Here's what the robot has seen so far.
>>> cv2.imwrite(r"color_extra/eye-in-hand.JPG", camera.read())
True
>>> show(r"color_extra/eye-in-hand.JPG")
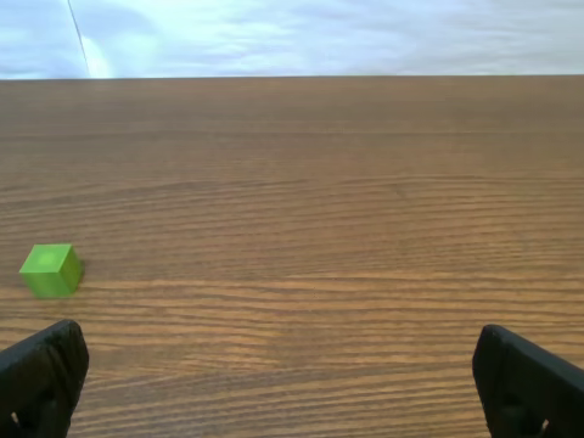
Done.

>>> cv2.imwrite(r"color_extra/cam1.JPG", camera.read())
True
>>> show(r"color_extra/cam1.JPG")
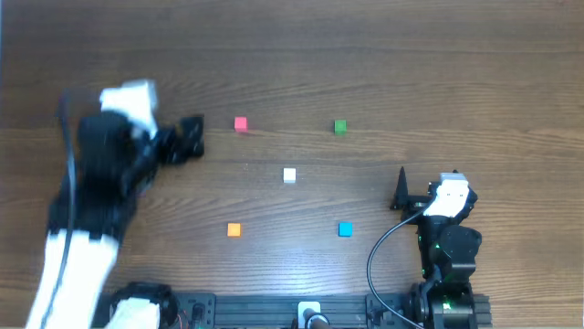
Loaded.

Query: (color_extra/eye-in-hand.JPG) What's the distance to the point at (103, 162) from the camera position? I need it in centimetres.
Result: Around 40.2 centimeters
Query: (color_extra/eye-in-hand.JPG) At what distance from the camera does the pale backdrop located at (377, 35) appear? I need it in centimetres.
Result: Around 56.4 centimeters
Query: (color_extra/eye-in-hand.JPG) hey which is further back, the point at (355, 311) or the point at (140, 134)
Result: The point at (140, 134)
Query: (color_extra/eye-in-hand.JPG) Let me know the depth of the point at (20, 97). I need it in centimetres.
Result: Around 51.5 centimeters
